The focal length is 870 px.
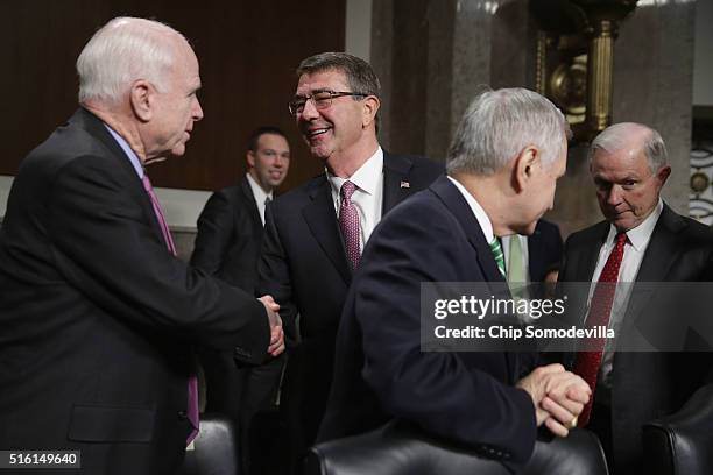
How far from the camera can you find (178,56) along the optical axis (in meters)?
1.99

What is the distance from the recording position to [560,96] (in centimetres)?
552

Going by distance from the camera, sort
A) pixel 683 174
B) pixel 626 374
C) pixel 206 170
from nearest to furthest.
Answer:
pixel 626 374, pixel 683 174, pixel 206 170

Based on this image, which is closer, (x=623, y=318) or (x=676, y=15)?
(x=623, y=318)

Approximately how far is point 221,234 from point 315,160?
6.00 ft

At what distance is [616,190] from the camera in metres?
2.77

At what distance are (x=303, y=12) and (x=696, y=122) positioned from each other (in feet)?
16.8

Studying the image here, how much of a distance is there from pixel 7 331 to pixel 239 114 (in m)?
4.51

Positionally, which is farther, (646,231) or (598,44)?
(598,44)

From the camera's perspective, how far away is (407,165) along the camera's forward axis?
270cm

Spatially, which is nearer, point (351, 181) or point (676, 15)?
point (351, 181)

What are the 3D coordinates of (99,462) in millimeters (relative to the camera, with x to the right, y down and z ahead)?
(-533, 468, 1809)

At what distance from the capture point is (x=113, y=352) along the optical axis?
6.01 feet

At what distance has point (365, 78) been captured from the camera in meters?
2.67

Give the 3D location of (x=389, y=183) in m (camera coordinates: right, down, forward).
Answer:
(0.10, -0.16, 2.64)

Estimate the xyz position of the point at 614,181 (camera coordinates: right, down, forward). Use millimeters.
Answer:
(822, -180, 2777)

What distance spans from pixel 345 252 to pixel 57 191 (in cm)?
98

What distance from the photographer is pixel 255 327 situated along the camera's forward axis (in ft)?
6.46

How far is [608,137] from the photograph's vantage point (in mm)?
2812

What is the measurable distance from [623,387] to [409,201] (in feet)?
3.98

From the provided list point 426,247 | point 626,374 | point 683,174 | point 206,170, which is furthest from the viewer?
point 206,170

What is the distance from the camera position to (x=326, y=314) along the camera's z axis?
254 cm

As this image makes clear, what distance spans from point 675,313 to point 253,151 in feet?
10.7
